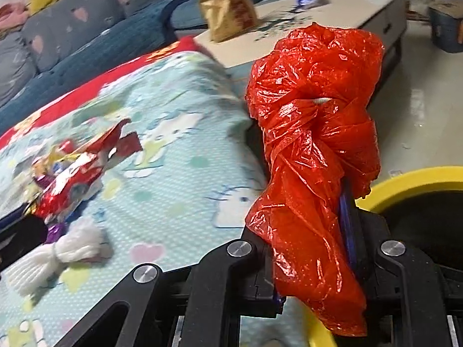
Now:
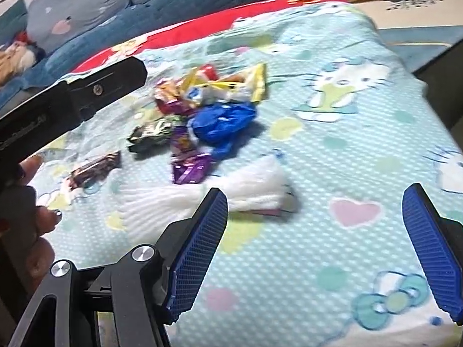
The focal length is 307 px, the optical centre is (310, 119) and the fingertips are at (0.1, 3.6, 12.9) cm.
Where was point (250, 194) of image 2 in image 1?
[76, 247]
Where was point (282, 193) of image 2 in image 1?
[96, 244]
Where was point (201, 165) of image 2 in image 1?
[57, 227]
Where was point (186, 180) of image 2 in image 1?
[50, 240]
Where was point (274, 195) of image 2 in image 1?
[88, 246]
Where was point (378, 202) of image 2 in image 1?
[162, 244]
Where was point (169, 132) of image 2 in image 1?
[39, 204]
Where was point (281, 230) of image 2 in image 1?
[100, 273]
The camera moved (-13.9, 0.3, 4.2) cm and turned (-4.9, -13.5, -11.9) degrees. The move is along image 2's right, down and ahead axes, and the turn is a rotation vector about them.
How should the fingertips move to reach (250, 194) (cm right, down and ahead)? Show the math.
Same point in image 1: (76, 247)
Lens distortion: too large to triangulate
Depth by eye ≈ 21.8 cm
Right of the camera ≈ -4.4 cm
Down from the camera ≈ 5.5 cm
Offset = (right, down, depth) - fingertips = (-4.4, 5.5, 21.8) - (0.1, 3.6, 12.9) = (-4.5, 1.9, 8.9) cm
Between the fingers? no
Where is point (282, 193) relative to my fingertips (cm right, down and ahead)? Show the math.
Same point in image 1: (96, 244)
Lens distortion: too large to triangulate
Depth by eye ≈ 22.3 cm
Right of the camera = (x - centre x) * depth / focal length = (282 - 310) * 22.3 / 307 = -2.0 cm
Down from the camera = (y - centre y) * depth / focal length = (193 - 119) * 22.3 / 307 = 5.4 cm
Offset = (right, down, depth) - fingertips = (-2.0, 5.4, 22.3) - (0.1, 3.6, 12.9) = (-2.1, 1.8, 9.4) cm
Between the fingers? no
